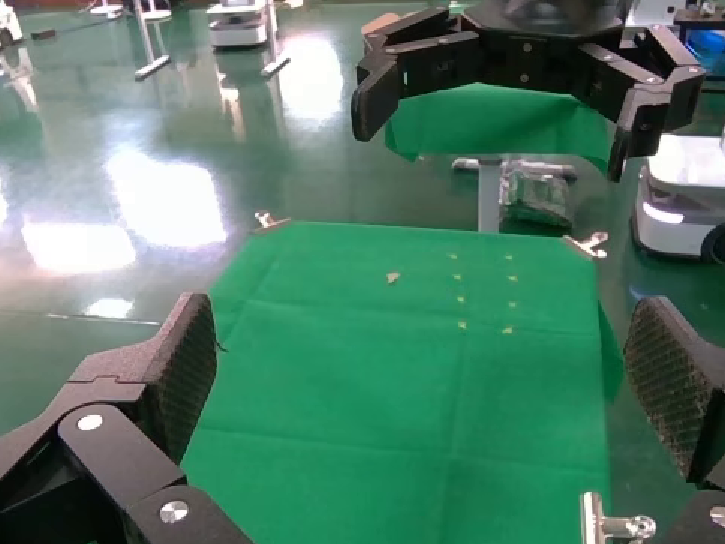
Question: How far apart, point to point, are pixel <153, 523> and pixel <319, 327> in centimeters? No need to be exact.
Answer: 78

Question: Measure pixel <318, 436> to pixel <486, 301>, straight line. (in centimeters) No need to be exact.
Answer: 32

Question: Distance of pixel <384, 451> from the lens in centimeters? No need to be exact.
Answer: 69

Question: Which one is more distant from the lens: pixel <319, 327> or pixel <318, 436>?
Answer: pixel <319, 327>

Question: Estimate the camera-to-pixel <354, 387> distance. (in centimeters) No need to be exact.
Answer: 77

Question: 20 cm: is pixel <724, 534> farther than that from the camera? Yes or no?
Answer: No.

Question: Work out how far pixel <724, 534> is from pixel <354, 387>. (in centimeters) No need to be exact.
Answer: 70

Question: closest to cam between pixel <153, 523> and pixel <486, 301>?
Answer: pixel <153, 523>

